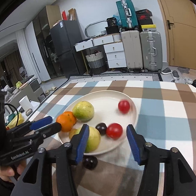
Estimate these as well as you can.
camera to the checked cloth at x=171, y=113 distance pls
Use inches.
About 6.7 in.
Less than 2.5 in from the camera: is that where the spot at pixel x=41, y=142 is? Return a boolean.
False
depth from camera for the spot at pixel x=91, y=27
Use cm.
About 166.1 cm.
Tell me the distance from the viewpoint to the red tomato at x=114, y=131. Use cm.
About 15.4 cm.
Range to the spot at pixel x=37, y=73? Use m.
About 2.887 m.
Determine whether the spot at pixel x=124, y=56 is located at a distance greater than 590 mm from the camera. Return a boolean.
True
